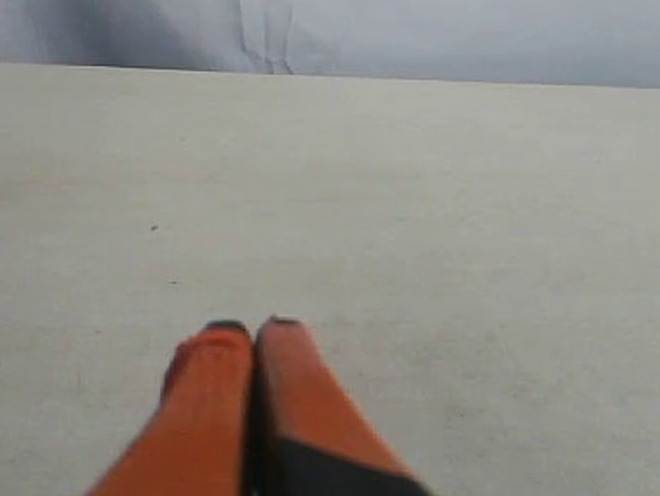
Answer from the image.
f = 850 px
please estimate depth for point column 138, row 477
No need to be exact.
8 cm

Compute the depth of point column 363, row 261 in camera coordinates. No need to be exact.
49 cm

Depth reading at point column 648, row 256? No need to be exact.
56 cm

